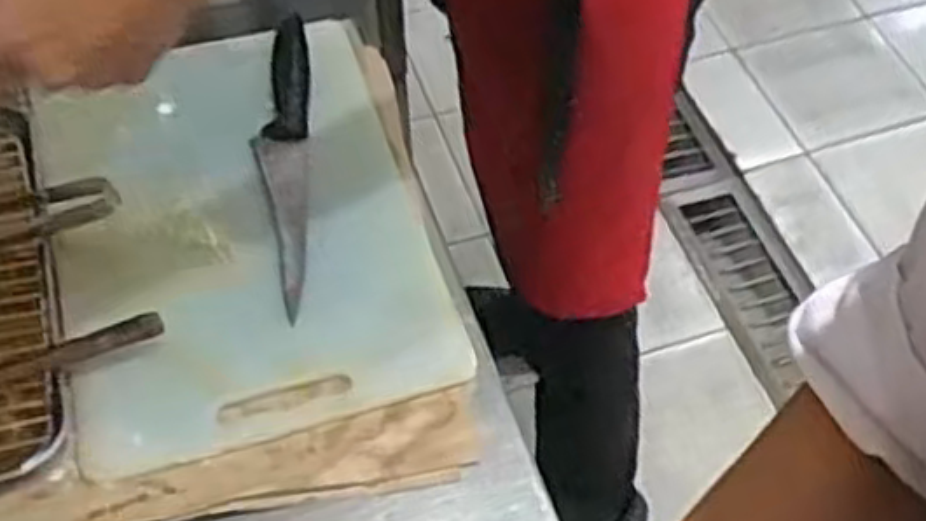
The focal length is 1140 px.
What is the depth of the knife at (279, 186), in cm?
78.4
